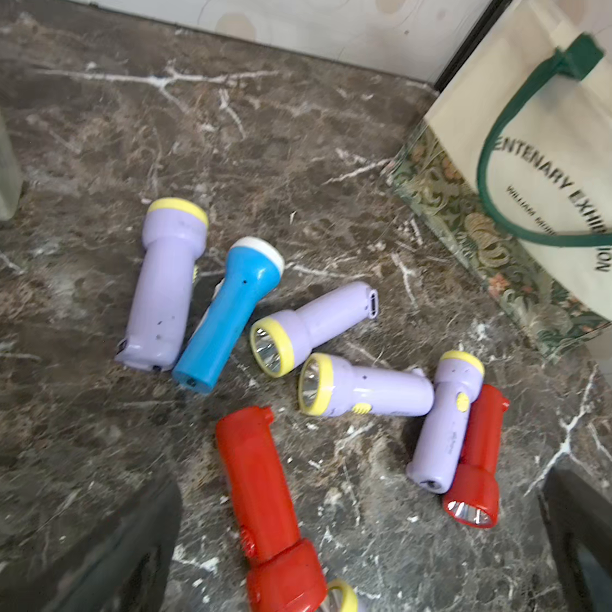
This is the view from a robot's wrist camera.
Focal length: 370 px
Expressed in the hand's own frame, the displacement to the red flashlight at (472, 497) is 0.092 metres right, 0.194 metres down and 0.132 metres forward.
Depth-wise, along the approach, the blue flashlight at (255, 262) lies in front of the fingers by 0.209 metres.
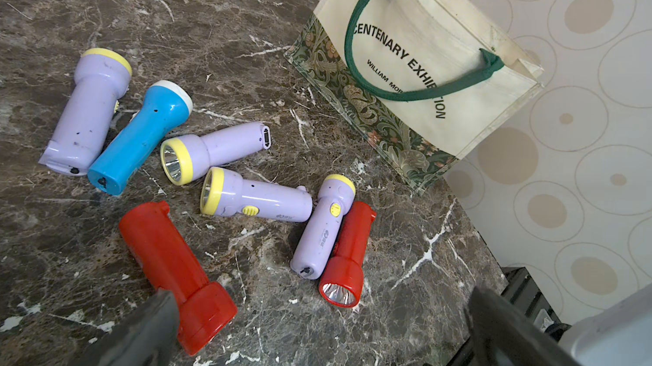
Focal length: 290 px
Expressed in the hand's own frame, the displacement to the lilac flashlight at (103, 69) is 0.216 metres left, 0.016 metres up and 0.226 metres forward.
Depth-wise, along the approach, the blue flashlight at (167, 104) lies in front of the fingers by 0.227 metres.
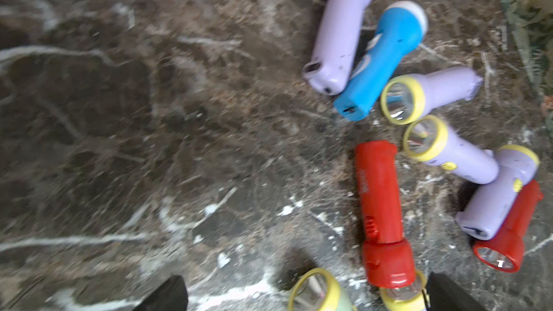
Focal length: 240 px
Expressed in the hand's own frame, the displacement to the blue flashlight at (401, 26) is 0.091 metres right, 0.082 metres up and 0.192 metres forward.
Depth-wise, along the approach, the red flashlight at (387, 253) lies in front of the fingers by 0.088 metres.
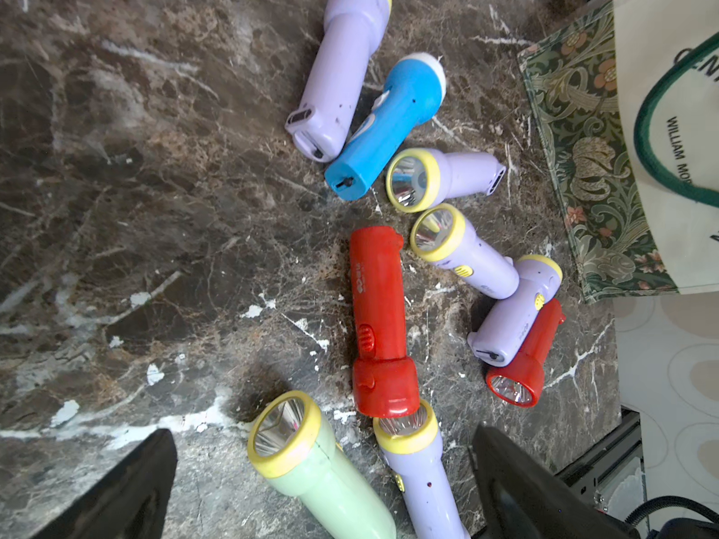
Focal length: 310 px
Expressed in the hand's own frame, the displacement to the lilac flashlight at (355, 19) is 0.022 metres right, 0.137 metres up and 0.191 metres forward.
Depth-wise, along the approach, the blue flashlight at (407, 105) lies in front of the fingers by 0.186 metres.
